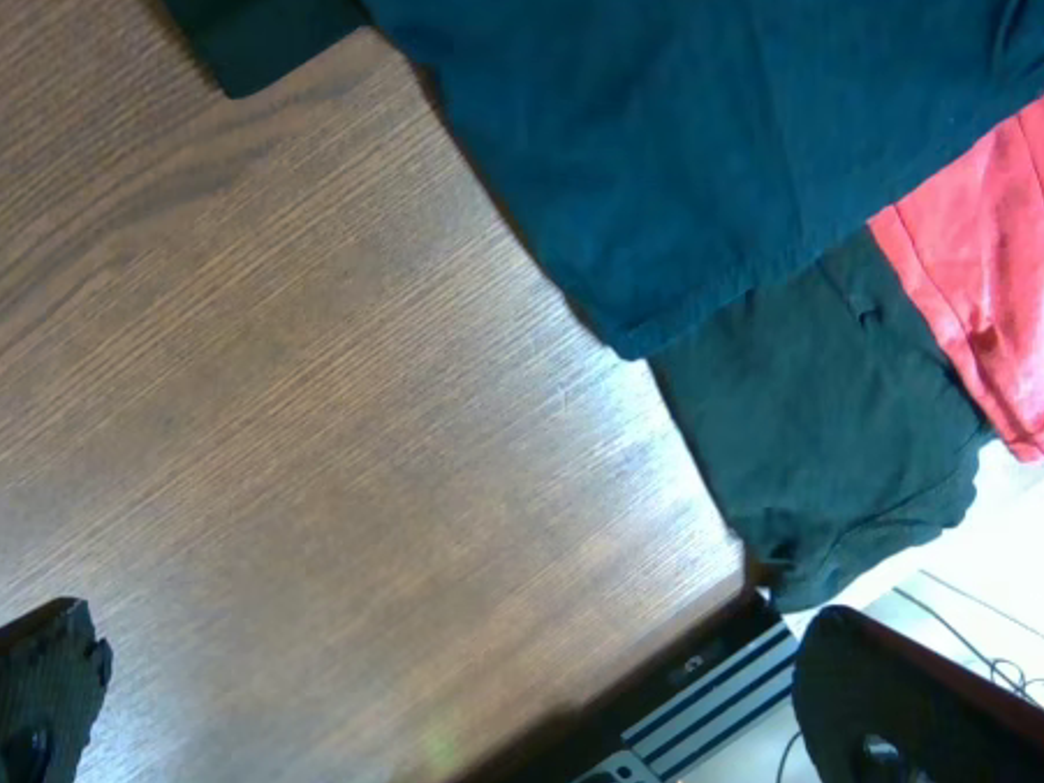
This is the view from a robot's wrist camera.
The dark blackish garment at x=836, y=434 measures 12.0 centimetres across.
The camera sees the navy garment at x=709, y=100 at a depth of 25.9 centimetres.
